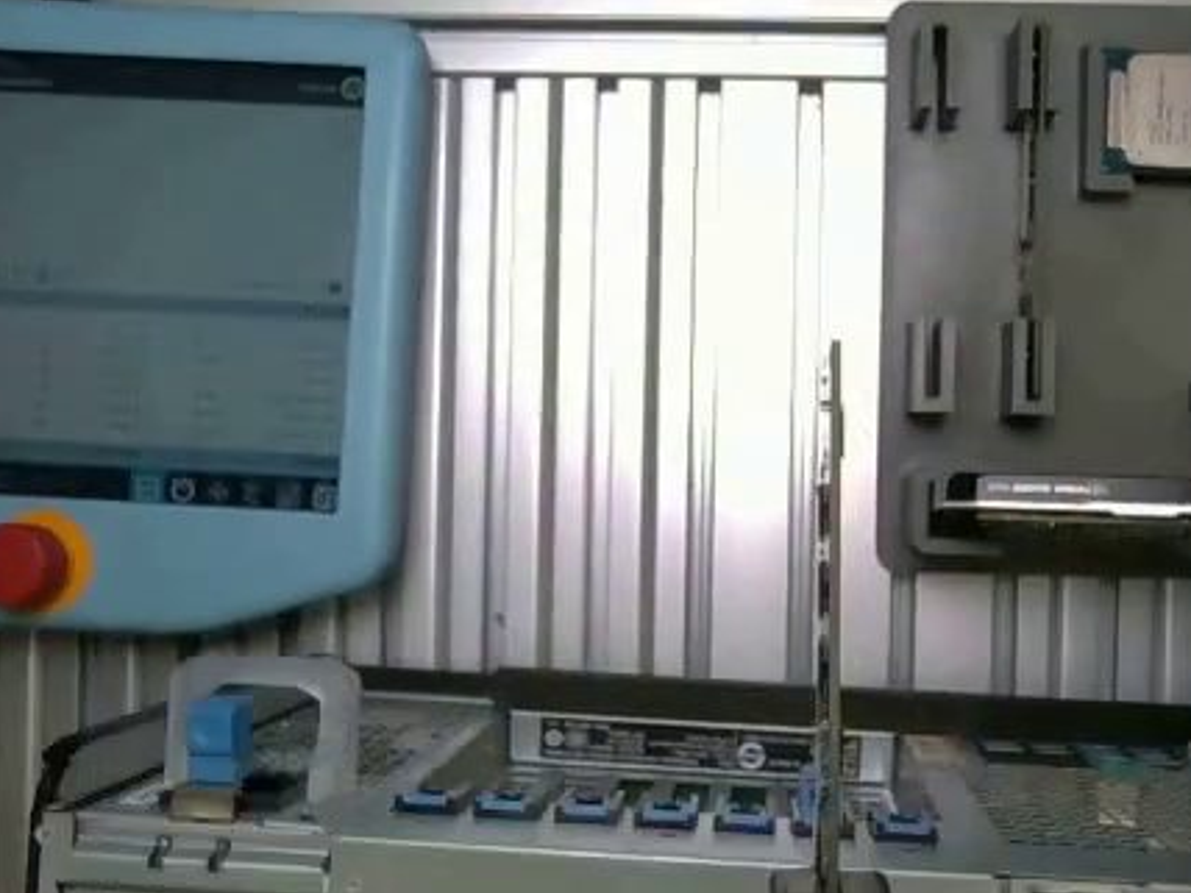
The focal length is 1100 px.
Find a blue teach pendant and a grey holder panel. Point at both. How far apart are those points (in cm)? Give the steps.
Blue teach pendant: at (104, 315), depth ~ 39.8 cm
Grey holder panel: at (966, 232), depth ~ 41.1 cm
Offset across the image ~ 32.0 cm
Depth offset = 41.1 - 39.8 = 1.3 cm
Total distance = sqrt(offset across the image**2 + depth offset**2) = sqrt(32.0**2 + 1.3**2) = 32.0 cm
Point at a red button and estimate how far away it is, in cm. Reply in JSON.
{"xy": [20, 563], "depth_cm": 37.3}
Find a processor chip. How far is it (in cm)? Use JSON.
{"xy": [1172, 112], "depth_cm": 39.7}
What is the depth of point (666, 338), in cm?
42.7
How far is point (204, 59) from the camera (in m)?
0.398
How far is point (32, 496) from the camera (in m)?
0.395
